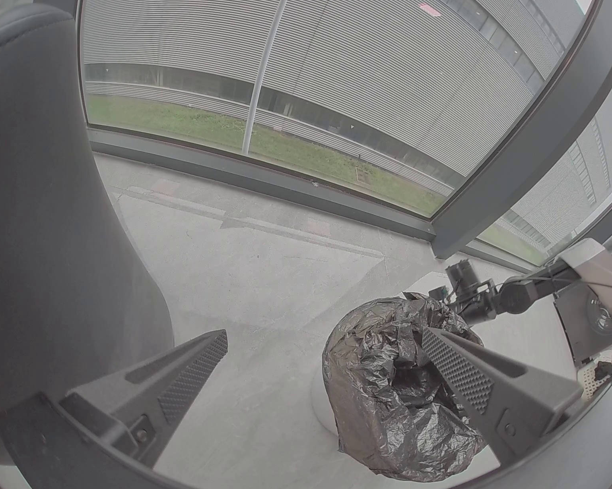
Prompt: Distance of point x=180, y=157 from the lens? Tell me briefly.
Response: The distance between the lens and point x=180, y=157 is 0.519 m.

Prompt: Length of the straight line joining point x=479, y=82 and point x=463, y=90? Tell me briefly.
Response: Measured point to point, point x=479, y=82 and point x=463, y=90 are 0.058 m apart.

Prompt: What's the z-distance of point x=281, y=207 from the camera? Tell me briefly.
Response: Relative to the camera, point x=281, y=207 sits at a depth of 0.600 m.

